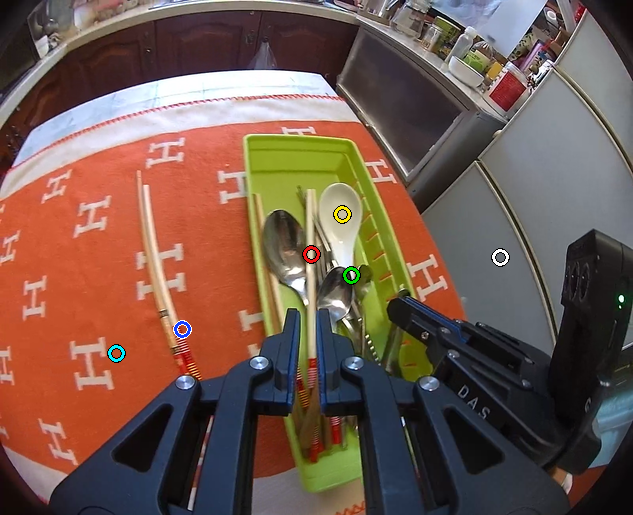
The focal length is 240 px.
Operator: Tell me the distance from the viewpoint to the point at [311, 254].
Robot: ~203 millimeters
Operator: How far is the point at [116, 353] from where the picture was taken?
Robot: ~141 millimeters
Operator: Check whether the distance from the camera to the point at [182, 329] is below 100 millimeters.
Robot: no
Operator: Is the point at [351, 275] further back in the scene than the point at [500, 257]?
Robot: no
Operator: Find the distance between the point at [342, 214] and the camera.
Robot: ~230 millimeters
